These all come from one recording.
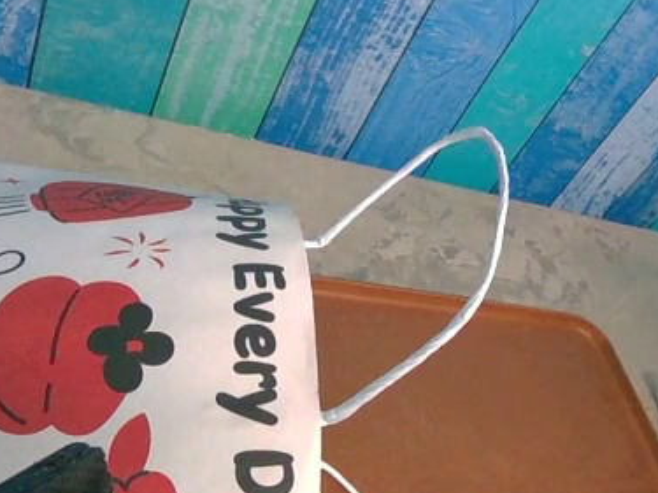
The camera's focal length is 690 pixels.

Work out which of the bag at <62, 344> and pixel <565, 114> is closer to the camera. the bag at <62, 344>
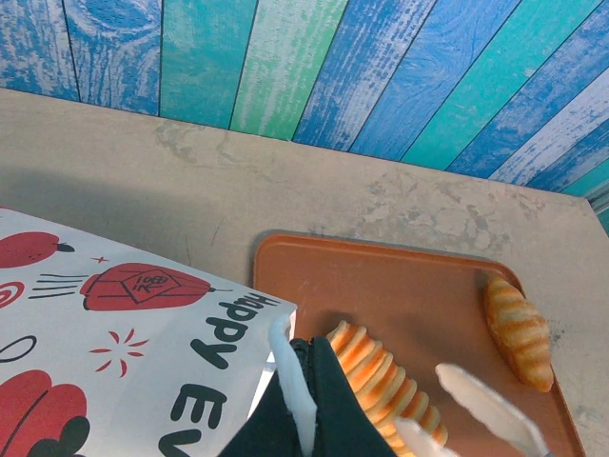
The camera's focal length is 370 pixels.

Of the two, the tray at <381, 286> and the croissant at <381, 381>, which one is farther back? the tray
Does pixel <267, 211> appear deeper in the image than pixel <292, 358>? yep
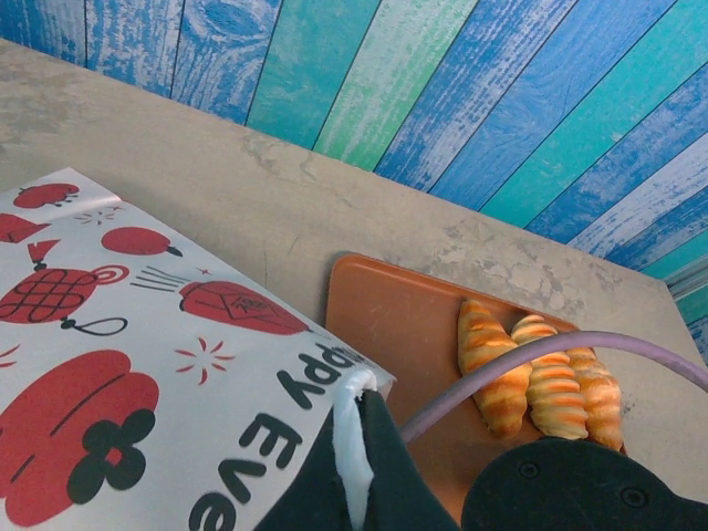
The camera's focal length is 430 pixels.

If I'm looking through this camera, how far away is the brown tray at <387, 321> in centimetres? approximately 46.7 centimetres
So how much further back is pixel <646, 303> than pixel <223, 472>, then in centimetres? approximately 54.9 centimetres
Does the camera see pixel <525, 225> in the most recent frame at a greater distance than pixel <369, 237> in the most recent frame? yep
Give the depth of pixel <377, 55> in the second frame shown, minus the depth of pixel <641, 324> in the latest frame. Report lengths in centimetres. -22.6 centimetres
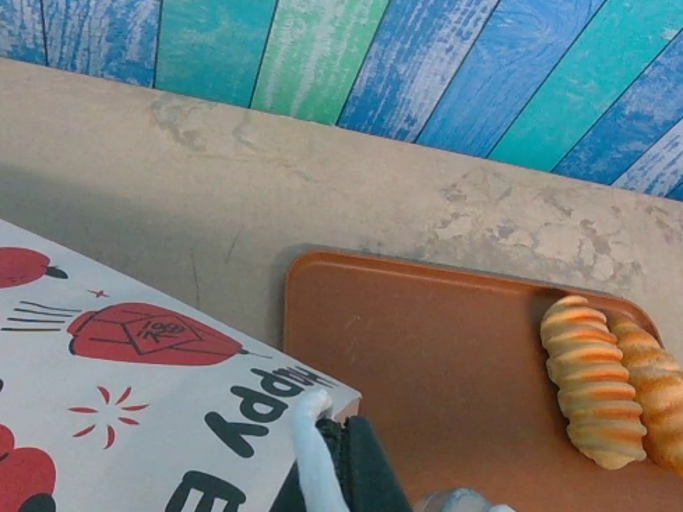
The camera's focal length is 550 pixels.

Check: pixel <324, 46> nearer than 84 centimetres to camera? yep
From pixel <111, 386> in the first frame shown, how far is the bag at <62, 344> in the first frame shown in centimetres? approximately 2.1 centimetres
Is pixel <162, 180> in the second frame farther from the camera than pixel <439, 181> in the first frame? nope
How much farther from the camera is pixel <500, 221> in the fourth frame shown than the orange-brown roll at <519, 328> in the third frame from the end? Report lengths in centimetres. 13.3 centimetres
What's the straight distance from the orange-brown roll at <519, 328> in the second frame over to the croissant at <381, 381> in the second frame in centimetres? approximately 21.6 centimetres
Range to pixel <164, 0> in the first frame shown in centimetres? approximately 54.0 centimetres
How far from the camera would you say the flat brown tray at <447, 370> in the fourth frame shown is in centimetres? approximately 44.5 centimetres
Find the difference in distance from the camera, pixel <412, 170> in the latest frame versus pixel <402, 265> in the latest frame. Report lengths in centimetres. approximately 8.9 centimetres
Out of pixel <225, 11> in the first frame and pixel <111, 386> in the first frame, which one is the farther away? pixel <225, 11> in the first frame
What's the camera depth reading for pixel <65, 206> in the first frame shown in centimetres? approximately 27.7 centimetres
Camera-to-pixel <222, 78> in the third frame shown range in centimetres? approximately 52.1 centimetres
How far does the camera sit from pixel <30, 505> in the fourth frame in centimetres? approximately 13.2 centimetres
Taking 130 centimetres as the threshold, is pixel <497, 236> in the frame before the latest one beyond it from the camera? nope
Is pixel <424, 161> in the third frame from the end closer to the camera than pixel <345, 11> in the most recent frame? nope
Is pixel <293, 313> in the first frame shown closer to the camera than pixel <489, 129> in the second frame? yep
